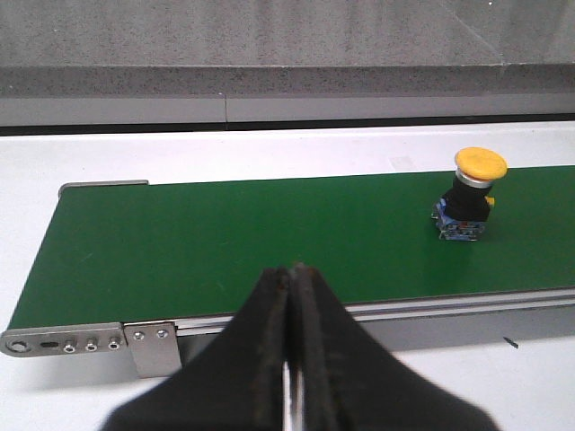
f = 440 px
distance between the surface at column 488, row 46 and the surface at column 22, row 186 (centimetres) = 63
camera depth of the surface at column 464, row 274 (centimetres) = 34
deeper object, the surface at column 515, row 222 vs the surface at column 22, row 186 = surface at column 22, row 186
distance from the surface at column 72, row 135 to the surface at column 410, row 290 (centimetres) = 47
